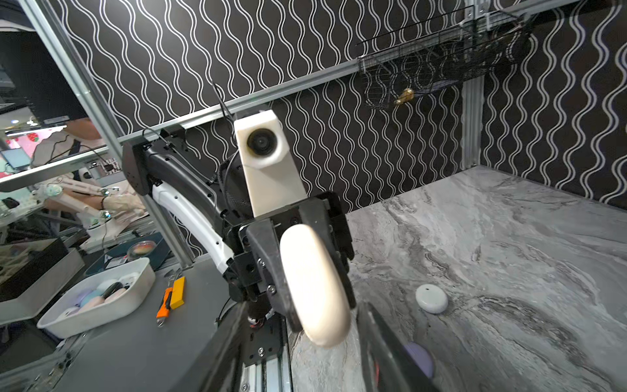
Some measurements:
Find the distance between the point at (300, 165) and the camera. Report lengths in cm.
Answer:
Approximately 69.0 centimeters.
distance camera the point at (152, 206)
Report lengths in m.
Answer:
Approximately 0.603 meters.
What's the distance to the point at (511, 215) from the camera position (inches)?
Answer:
Approximately 20.0 inches.
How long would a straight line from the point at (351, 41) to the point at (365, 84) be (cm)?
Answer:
Approximately 11.1 centimeters.
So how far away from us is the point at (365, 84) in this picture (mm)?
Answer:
Approximately 639 millimeters.
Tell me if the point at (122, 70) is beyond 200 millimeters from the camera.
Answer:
Yes.
